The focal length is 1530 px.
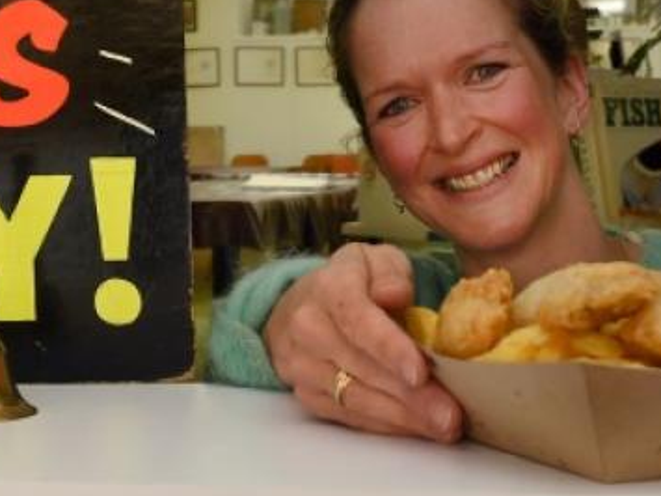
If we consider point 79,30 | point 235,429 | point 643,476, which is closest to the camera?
point 643,476

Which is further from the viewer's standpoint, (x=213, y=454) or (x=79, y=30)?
(x=79, y=30)

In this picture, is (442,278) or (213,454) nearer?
(213,454)

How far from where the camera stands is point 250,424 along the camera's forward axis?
0.99m

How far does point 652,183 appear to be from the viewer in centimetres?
132

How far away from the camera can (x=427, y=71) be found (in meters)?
1.18

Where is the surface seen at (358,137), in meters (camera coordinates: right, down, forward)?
(0.02, -0.09, 1.22)

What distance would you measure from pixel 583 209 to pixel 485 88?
0.44ft

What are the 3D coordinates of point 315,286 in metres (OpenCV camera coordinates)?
(-0.01, 0.03, 1.01)

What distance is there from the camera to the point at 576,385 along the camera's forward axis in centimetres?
74

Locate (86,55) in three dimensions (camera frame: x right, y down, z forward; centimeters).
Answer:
(-18, -15, 114)

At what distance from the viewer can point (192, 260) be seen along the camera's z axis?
1164 millimetres

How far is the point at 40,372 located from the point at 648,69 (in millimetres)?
577

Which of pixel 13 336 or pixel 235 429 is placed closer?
pixel 235 429

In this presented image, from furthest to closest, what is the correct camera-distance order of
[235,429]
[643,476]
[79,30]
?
[79,30] > [235,429] > [643,476]

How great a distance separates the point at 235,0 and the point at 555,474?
748 millimetres

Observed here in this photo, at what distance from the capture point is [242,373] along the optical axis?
3.74 feet

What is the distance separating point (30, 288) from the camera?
1.15 m

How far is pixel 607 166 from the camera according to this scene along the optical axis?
127 cm

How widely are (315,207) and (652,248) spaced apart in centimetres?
28

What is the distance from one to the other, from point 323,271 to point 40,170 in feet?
0.86

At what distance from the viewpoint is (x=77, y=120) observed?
45.1 inches

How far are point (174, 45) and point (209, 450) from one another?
0.36 meters
